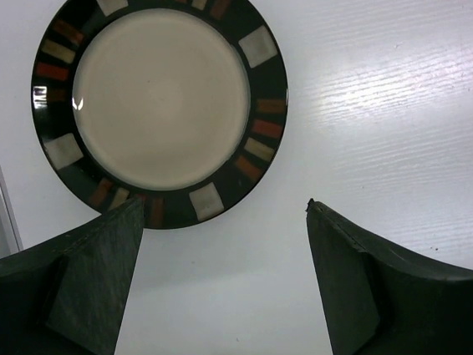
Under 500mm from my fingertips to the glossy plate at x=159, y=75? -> Yes
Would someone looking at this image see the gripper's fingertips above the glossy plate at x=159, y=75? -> No
